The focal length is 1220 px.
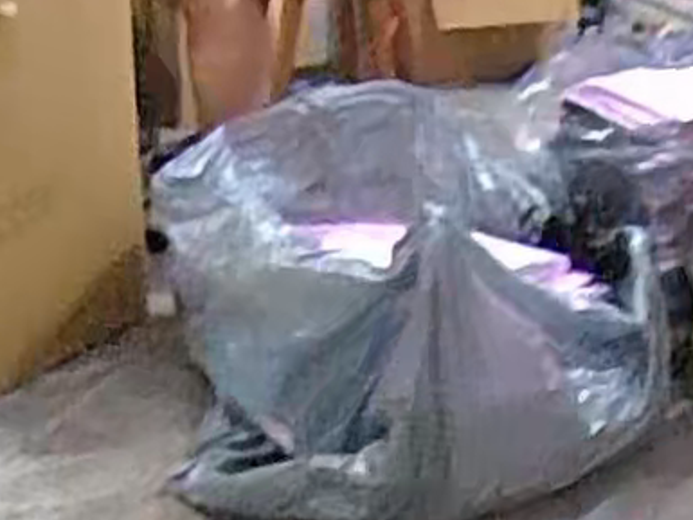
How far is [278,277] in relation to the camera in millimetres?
1354

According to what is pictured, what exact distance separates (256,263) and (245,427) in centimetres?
25.5

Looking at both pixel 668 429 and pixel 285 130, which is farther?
pixel 285 130

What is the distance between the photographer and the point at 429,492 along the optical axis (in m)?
1.399

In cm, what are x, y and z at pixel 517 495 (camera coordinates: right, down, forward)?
(20.3, 28.0, 143.6)

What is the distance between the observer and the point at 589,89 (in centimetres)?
181.5

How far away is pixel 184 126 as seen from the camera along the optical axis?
2283mm

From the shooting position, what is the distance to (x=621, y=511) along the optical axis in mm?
1484

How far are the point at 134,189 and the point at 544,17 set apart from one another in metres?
1.385

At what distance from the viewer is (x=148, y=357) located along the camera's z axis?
1.825m

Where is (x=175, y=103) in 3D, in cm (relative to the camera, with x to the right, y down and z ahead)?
(-29.4, -27.6, 223.3)

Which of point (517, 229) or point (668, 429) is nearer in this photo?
point (668, 429)

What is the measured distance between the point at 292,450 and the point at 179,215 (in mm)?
340

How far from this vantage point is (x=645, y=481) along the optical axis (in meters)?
1.504

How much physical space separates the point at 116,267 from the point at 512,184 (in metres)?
0.597

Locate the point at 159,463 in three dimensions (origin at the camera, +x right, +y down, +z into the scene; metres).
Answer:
(-0.229, 0.254, 1.576)

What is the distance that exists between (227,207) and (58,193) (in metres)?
0.310

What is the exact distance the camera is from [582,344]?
1.444 m

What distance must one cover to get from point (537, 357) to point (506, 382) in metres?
0.045

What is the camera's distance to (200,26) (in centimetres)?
209.4
